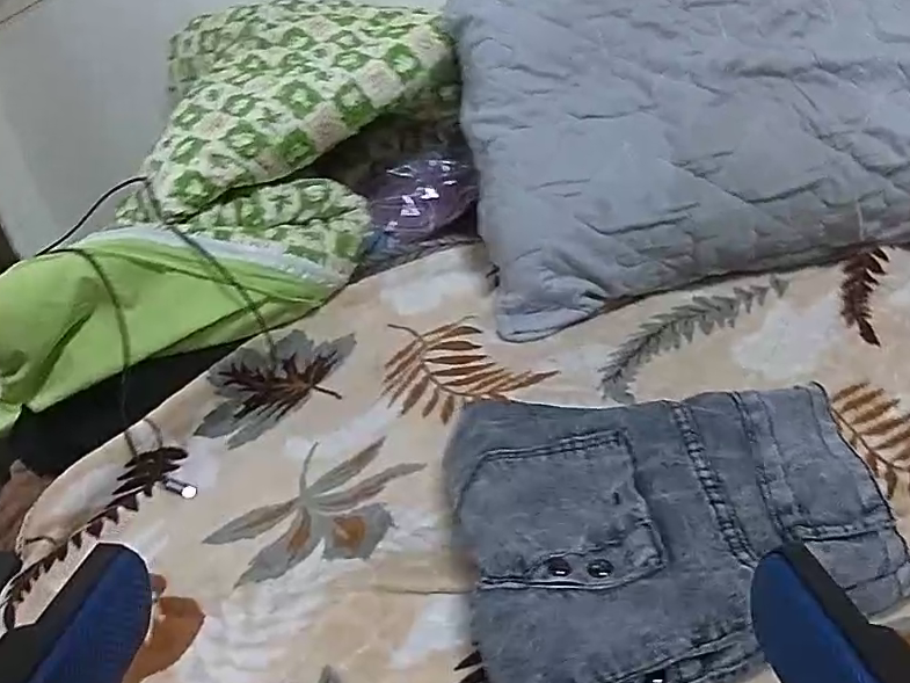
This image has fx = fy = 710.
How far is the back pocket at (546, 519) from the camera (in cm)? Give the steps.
Physical size ≈ 11.1 cm
Opposite edges: (463, 536), (645, 501)
Size in the image = √((645 - 463)² + (536 - 501)²) = 185 px
Distance from the camera = focal length × physical size / size in the image = 710 × 11.1 / 185 = 42.6 cm
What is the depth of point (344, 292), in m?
0.774
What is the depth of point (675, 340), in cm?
62.0
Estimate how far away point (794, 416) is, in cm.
43.1
